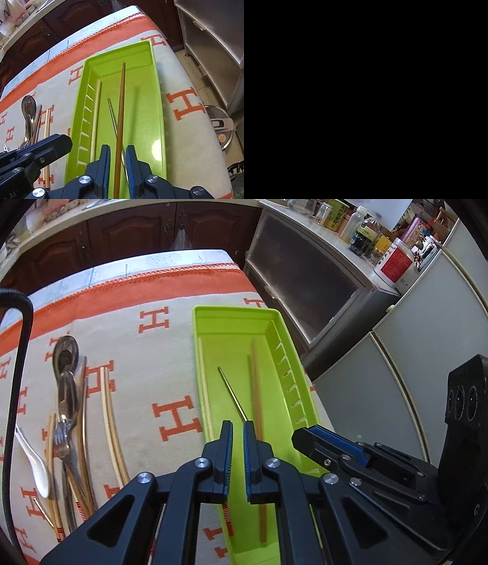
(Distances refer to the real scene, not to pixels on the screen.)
### what is distance between the point at column 178, row 43 and the point at column 42, row 35
A rough figure will do.
951 mm

### Is it the point at column 17, row 65 or the point at column 178, row 43 that's farther from the camera?
the point at column 178, row 43

### What is the depth value of the point at column 108, row 107? A rough figure will do.
239 mm

### Ranking the point at column 42, row 35 and the point at column 53, row 128 by distance from the camera, which comes out farther?
the point at column 42, row 35

### How distant is the point at column 108, row 107 from the point at column 204, row 137? A rough figure will do.
150 mm

### In terms of distance to the camera, which is greater: the point at column 204, row 137 or the point at column 148, row 62?
the point at column 148, row 62

